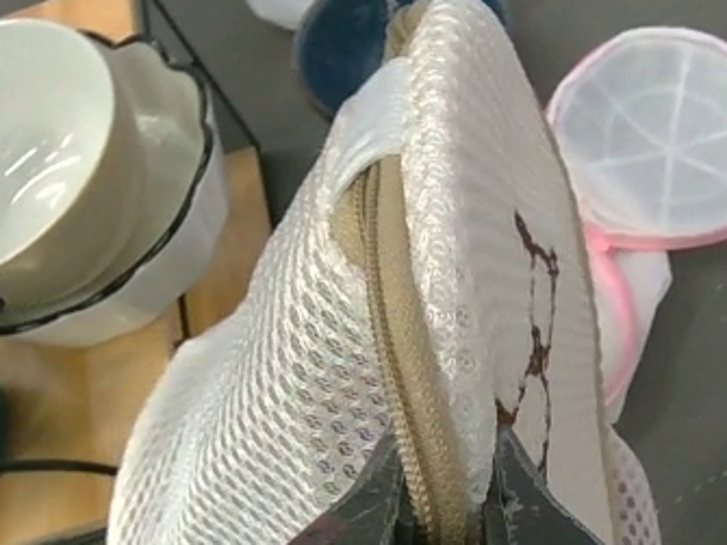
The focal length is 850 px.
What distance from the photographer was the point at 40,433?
35.7 cm

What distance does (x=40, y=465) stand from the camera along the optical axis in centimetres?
33.3

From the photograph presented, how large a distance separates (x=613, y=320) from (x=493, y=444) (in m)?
0.362

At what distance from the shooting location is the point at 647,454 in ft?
1.439

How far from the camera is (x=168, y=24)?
0.695 m

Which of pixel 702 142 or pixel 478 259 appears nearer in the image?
pixel 478 259

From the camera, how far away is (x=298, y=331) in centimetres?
15.4

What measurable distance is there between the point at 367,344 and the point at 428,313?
3.4 centimetres

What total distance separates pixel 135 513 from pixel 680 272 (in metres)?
0.355

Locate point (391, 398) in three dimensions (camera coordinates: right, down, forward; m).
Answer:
(0.004, 0.016, 0.109)

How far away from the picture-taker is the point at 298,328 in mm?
154

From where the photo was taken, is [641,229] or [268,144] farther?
[268,144]

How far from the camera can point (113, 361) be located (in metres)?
0.362

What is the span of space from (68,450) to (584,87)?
13.93 inches

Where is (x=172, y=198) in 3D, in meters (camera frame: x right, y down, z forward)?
(-0.071, -0.027, 0.337)

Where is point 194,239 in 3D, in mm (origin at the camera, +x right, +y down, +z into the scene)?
(-64, -12, 342)

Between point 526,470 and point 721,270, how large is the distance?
407 mm

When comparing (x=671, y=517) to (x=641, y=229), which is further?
(x=641, y=229)

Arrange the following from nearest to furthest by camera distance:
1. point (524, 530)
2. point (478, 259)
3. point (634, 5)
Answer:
point (524, 530) → point (478, 259) → point (634, 5)

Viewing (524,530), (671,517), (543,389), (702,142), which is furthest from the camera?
(702,142)

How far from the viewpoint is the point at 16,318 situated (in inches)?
12.79

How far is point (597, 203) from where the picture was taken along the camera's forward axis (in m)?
0.488

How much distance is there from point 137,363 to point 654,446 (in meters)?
0.267
